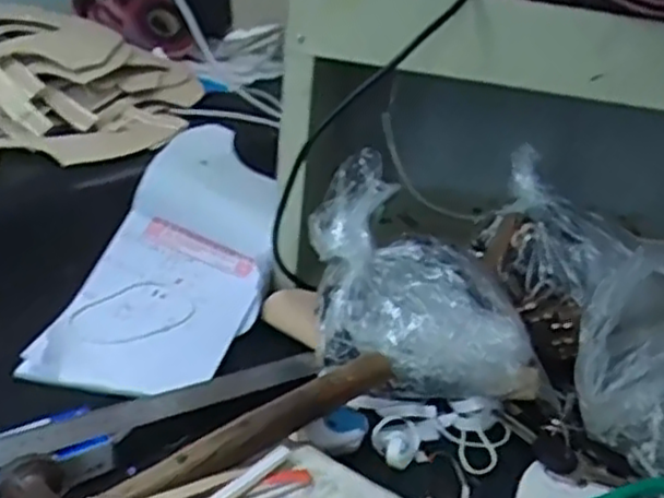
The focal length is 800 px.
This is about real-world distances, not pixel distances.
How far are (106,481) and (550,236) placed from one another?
36.5 centimetres

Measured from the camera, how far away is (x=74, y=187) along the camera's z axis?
69.0cm

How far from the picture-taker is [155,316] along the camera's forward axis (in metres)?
0.629

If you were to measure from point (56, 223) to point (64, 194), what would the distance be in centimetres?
3.7

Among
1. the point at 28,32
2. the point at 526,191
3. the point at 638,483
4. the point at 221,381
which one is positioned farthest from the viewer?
the point at 28,32

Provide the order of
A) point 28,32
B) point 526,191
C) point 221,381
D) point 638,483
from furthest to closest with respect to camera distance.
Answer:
point 28,32
point 526,191
point 221,381
point 638,483

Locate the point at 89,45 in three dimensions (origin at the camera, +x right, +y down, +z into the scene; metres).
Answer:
(-0.257, -0.215, 0.854)

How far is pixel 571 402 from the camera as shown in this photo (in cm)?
53.9

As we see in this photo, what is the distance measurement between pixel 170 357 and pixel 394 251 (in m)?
0.180

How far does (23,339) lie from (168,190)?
0.648 feet

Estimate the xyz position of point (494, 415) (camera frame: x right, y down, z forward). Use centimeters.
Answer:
(11.3, 11.6, 55.0)

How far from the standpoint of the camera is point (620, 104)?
57.2 cm

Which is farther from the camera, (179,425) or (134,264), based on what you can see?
(134,264)

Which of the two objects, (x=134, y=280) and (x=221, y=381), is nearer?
(x=221, y=381)

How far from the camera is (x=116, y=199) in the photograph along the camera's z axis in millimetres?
691

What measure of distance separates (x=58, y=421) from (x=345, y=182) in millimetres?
246

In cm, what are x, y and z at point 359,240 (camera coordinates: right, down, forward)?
(2.0, -0.6, 56.6)

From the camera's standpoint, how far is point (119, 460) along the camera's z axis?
48.5cm

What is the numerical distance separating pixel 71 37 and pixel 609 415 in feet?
2.170

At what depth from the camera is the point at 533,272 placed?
0.609m

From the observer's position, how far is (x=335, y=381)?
0.502m

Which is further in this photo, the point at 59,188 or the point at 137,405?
the point at 59,188

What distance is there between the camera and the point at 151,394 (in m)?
0.550
